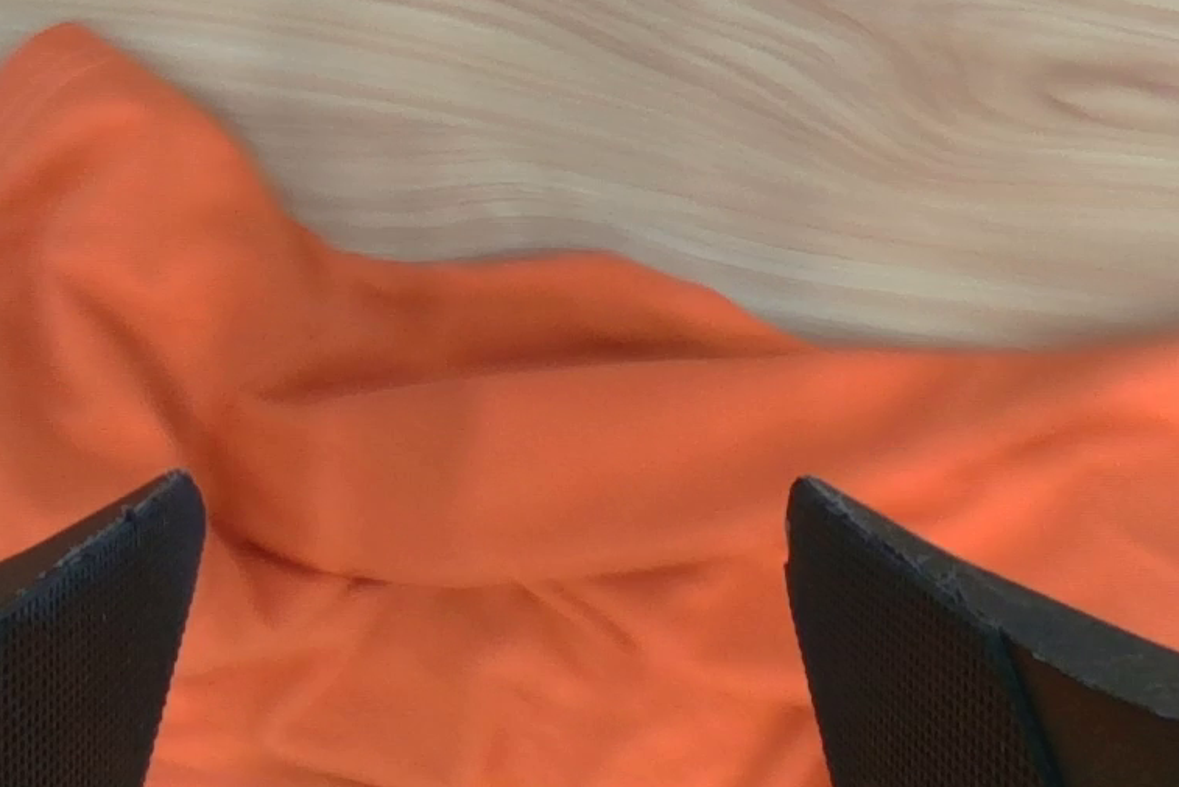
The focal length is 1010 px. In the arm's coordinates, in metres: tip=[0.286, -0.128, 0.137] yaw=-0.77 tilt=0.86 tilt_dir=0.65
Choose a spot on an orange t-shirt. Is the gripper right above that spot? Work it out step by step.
Orange t-shirt: pixel (517, 432)
Spot straight below the gripper: (414, 427)
Gap right in the picture: about 0.029 m
Gap up in the picture: about -0.001 m
Picture right, in the arm's axes = (cos(yaw), sin(yaw)) = (cos(-0.77), sin(-0.77)) = (0.718, -0.696)
Picture up, in the arm's axes = (-sin(yaw), cos(yaw)) = (0.696, 0.718)
Move = gap right * picture right + gap up * picture up = 0.029 * (0.718, -0.696) + (-0.001) * (0.696, 0.718) = (0.020, -0.021) m
Target = tip + move = (0.286, -0.128) + (0.020, -0.021) = (0.306, -0.149) m
Length of the move = sqrt(0.020^2 + (-0.021)^2) = 0.029 m
Lined up (within 0.02 m)? 0.029 >= 0.02, so no
